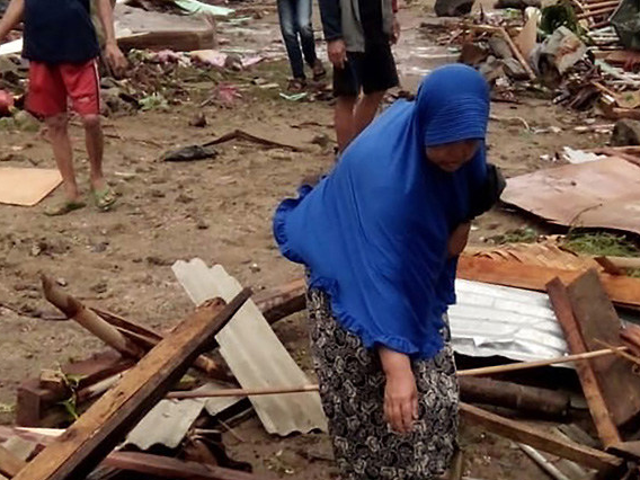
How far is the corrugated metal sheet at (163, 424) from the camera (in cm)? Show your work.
Opposite edges: (123, 446), (203, 402)
Real span ≈ 33.5 cm
Span in pixels = sqrt((203 - 123)^2 + (446 - 402)^2) = 91 px
Focal length ≈ 1020 px
Depth = focal length * real span / span in pixels = 1020 * 33.5 / 91 = 375.5 cm
